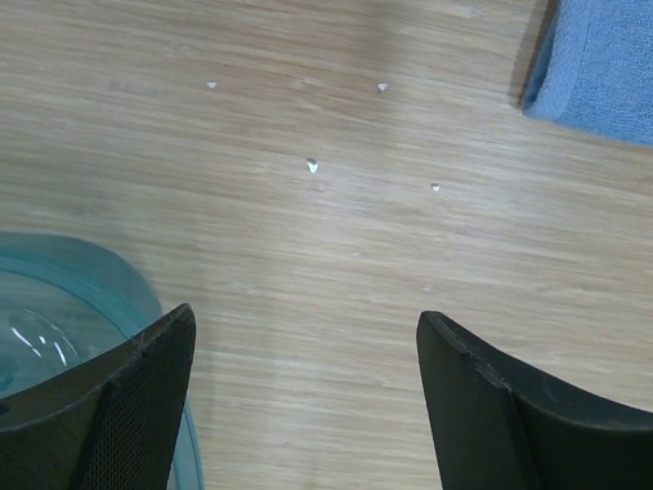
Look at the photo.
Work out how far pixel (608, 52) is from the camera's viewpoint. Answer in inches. Approximately 9.0 inches
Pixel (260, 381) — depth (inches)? Approximately 12.7 inches
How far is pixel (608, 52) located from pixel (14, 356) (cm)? Approximately 36.5 centimetres
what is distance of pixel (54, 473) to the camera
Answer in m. Approximately 0.066 metres
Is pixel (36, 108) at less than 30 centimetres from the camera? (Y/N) Y
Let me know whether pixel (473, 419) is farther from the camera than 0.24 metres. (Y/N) N
